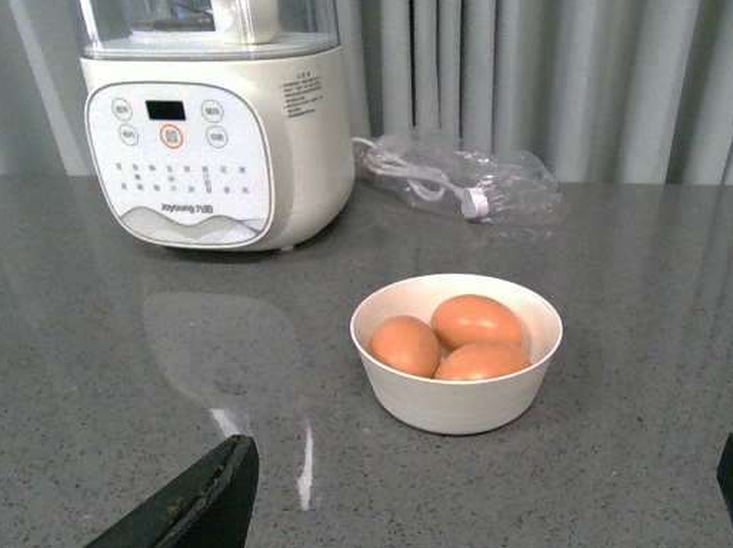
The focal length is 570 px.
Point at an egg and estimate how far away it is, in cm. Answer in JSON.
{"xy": [403, 344], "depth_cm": 31.3}
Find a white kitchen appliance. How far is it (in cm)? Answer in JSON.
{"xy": [216, 113], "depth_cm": 42.4}
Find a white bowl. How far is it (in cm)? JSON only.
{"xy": [453, 408], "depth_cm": 28.6}
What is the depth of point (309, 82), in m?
0.454
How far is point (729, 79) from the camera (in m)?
0.646
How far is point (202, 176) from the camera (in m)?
0.449
